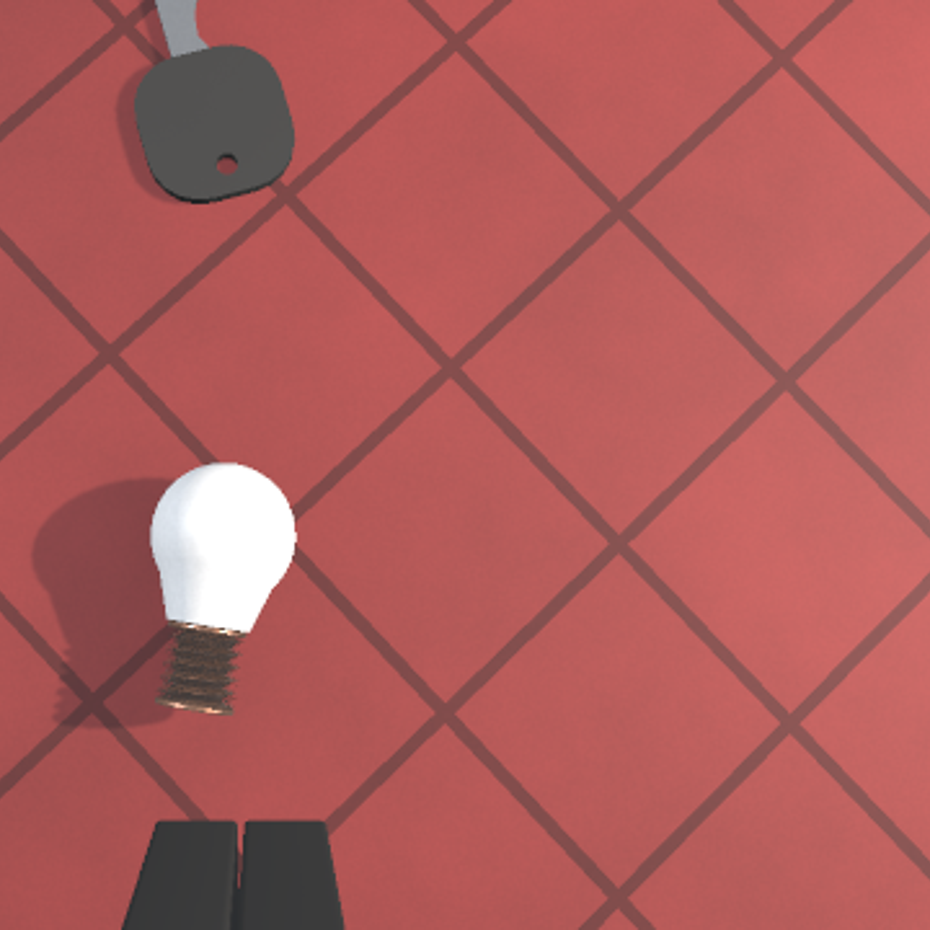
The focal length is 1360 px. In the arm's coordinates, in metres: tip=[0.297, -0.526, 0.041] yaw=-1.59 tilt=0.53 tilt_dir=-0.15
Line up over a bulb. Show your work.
Bulb: pixel (215, 574)
Where the gripper would land: (232, 794)
Gap right in the picture ≈ -0.003 m
Gap up in the picture ≈ 0.037 m
Picture right, in the arm's axes = (cos(yaw), sin(yaw)) = (cos(-1.59), sin(-1.59)) = (-0.019, -1.000)
Picture up, in the arm's axes = (-sin(yaw), cos(yaw)) = (1.000, -0.019)
Move = gap right × picture right + gap up × picture up = -0.003 × (-0.019, -1.000) + 0.037 × (1.000, -0.019) = (0.037, 0.002) m
New position = tip + move = (0.297, -0.526) + (0.037, 0.002) = (0.334, -0.524) m
Distance to move = √(0.037² + 0.002²) = 0.037 m
Lined up to begin with (within 0.02 m)? 0.037 ≥ 0.02, so no
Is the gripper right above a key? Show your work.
Key: pixel (210, 114)
Where the gripper would land: (232, 794)
Gap right in the picture ≈ -0.004 m
Gap up in the picture ≈ 0.122 m
Picture right, in the arm's axes = (cos(yaw), sin(yaw)) = (cos(-1.59), sin(-1.59)) = (-0.019, -1.000)
Picture up, in the arm's axes = (-sin(yaw), cos(yaw)) = (1.000, -0.019)
Move = gap right × picture right + gap up × picture up = -0.004 × (-0.019, -1.000) + 0.122 × (1.000, -0.019) = (0.122, 0.002) m
New position = tip + move = (0.297, -0.526) + (0.122, 0.002) = (0.419, -0.524) m
Distance to move = √(0.122² + 0.002²) = 0.122 m
Lined up (within 0.02 m)? 0.122 ≥ 0.02, so no
